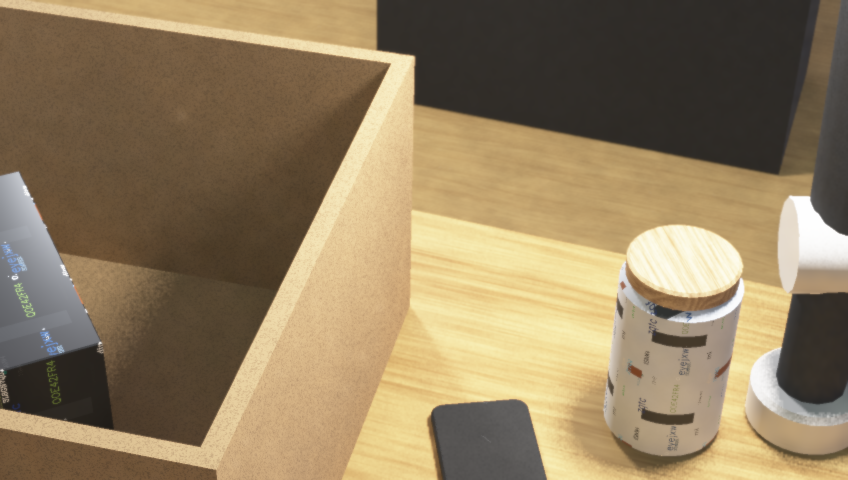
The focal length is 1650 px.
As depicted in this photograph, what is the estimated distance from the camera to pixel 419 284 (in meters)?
1.27

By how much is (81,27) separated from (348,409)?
328mm

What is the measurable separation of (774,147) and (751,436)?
1.49m

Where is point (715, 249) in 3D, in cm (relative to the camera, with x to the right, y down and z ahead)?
(19.0, 0.6, 107.3)

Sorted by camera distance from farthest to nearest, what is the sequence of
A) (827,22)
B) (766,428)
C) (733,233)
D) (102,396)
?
(827,22) → (733,233) → (766,428) → (102,396)

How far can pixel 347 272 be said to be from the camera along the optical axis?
3.345 ft

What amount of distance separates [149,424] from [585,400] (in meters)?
0.31

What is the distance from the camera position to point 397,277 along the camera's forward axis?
1181 mm

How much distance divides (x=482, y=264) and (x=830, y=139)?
35.2 cm

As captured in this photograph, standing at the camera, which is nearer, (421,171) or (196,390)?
(196,390)

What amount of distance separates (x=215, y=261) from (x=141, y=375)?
11.8 cm

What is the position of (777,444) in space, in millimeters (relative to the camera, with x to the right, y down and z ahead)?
(243, 140, 1130)

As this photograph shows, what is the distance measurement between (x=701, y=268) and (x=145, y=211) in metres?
0.43

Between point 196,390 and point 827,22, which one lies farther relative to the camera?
point 827,22

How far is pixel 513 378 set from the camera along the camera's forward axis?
3.891ft

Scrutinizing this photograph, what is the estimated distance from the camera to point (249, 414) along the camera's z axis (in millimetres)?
849

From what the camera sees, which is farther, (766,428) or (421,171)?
(421,171)

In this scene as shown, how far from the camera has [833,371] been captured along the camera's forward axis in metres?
1.10

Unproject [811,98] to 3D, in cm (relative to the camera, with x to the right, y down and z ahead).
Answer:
(65.6, -23.9, 278.5)

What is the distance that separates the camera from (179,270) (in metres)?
1.27

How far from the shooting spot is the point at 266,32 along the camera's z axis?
2924 millimetres

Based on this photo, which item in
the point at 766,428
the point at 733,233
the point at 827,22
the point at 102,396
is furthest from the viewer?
the point at 827,22

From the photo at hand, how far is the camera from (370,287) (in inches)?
43.10
